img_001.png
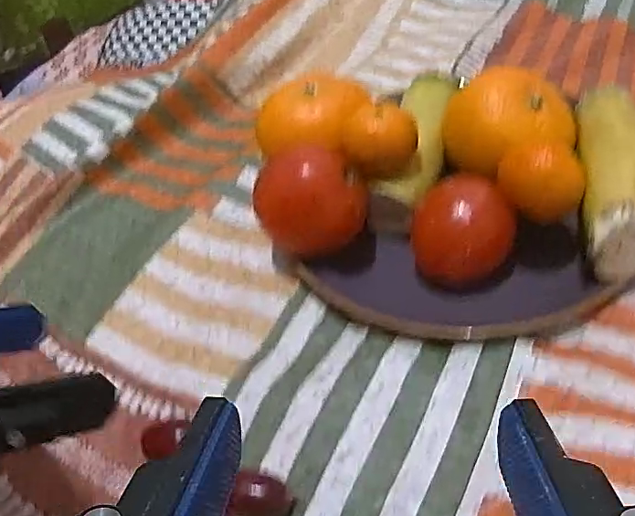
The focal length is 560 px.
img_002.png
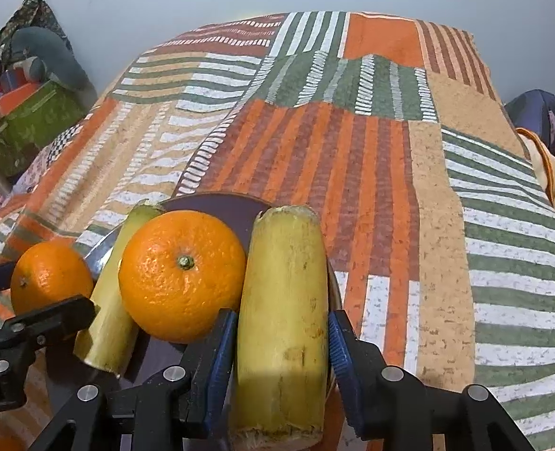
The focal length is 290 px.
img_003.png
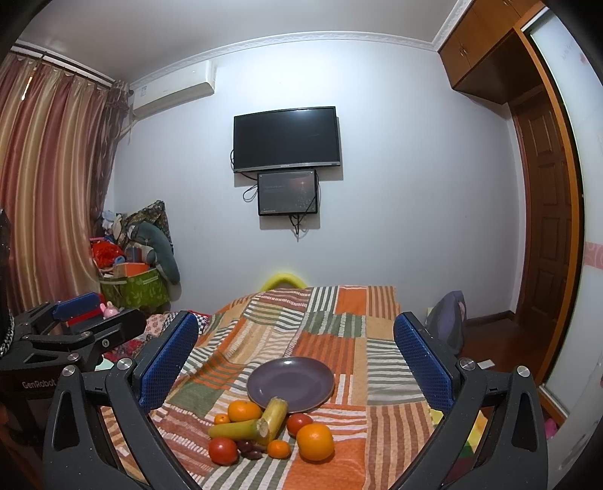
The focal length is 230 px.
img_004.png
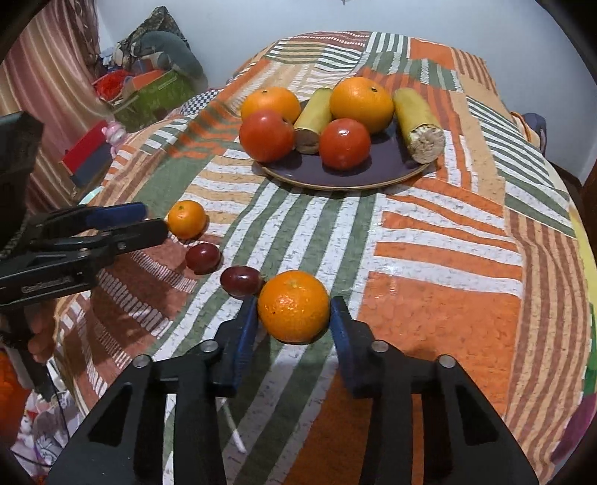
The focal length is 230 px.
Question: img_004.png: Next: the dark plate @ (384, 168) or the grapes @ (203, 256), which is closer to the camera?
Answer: The grapes.

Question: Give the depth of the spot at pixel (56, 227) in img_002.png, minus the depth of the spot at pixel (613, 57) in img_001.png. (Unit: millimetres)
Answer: -110 mm.

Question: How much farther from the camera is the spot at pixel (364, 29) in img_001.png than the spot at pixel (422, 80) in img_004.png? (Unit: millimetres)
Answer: 157 mm.

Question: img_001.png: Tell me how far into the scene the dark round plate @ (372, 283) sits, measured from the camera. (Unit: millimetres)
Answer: 247 mm.

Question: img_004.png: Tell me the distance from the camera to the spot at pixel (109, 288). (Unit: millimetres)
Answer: 150 mm.

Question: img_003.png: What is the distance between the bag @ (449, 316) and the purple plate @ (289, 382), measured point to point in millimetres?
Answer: 1311 mm.

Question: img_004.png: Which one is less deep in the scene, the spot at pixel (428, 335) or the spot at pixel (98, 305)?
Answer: The spot at pixel (428, 335).

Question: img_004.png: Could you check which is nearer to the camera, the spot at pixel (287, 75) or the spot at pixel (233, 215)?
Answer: The spot at pixel (233, 215).

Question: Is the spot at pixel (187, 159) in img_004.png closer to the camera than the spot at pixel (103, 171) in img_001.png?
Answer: Yes.

